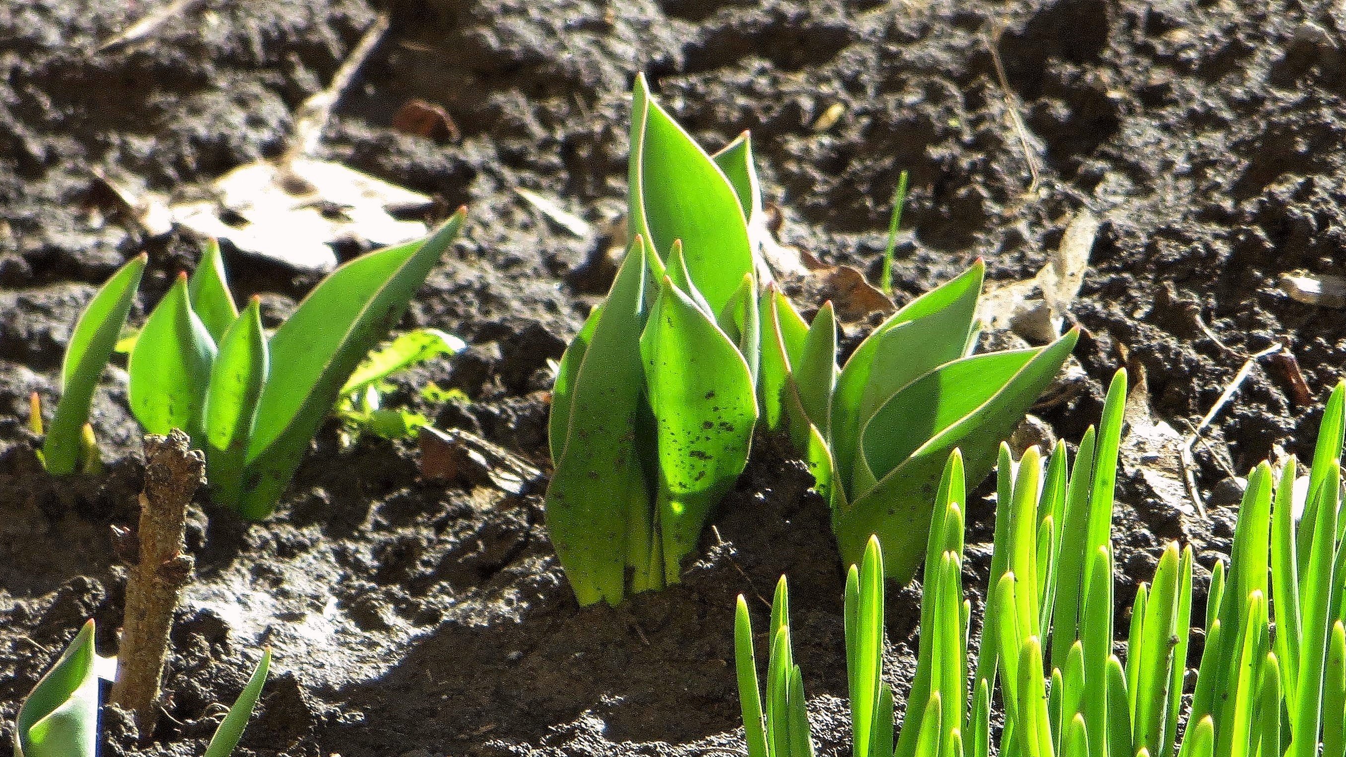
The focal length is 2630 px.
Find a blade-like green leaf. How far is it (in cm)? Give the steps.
Position in the image: (602, 440)
Edges: (583, 604), (639, 238)
Span in the image = sqrt((639 - 583)^2 + (604 - 238)^2) = 370 px
Actual span ≈ 9.0 cm
Distance = focal length * actual span / span in the image = 2630 * 9.0 / 370 = 64.0 cm
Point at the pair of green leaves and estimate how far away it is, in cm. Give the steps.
Position in the image: (657, 369)
Edges: (613, 604), (702, 149)
Span in the image = sqrt((702 - 613)^2 + (604 - 149)^2) = 464 px
Actual span ≈ 11.4 cm
Distance = focal length * actual span / span in the image = 2630 * 11.4 / 464 = 64.6 cm
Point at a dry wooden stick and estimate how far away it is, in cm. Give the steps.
Position in the image: (156, 574)
Edges: (138, 726), (175, 432)
Span in the image = sqrt((175 - 138)^2 + (726 - 432)^2) = 296 px
Actual span ≈ 6.9 cm
Distance = focal length * actual span / span in the image = 2630 * 6.9 / 296 = 61.3 cm
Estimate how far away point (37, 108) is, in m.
0.88
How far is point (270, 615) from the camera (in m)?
0.68
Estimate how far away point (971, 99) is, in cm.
86.4
